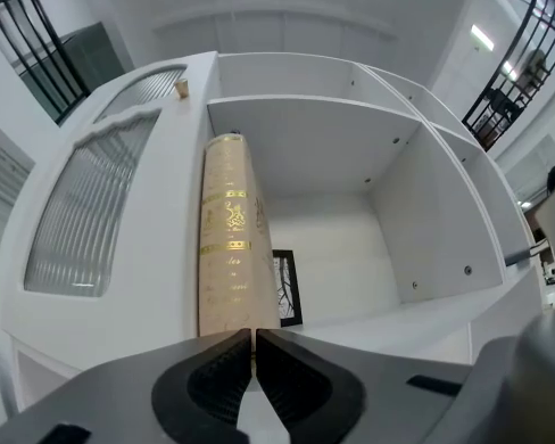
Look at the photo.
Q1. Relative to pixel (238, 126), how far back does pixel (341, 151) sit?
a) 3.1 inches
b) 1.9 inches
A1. a

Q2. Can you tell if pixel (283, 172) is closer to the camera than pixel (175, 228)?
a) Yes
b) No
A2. b

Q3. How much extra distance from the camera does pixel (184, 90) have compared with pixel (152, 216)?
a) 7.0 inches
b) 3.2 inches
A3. b

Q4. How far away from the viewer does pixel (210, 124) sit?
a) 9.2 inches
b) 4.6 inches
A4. a

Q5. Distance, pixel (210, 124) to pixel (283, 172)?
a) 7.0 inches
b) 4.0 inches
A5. a

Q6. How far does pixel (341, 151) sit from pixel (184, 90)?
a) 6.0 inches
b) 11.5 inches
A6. b

